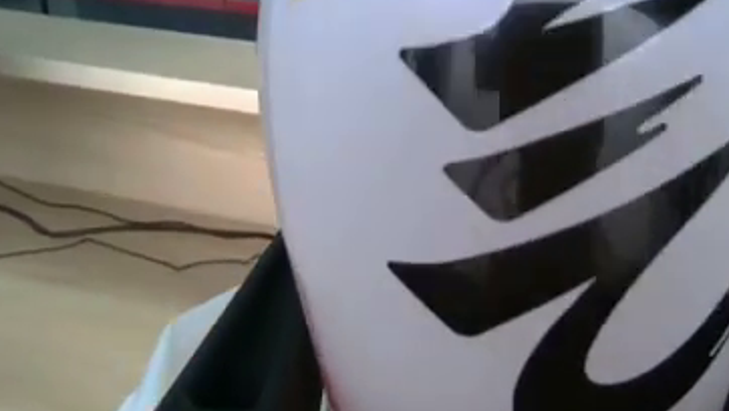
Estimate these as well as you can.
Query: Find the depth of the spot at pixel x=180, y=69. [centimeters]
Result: About 54.2 cm from the camera.
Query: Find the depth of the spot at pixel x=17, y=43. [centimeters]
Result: About 60.4 cm from the camera.
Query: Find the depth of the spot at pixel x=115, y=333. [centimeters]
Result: About 50.8 cm from the camera.
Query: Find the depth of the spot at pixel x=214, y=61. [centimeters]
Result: About 57.2 cm from the camera.
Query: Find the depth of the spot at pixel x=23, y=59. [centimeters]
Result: About 56.7 cm from the camera.
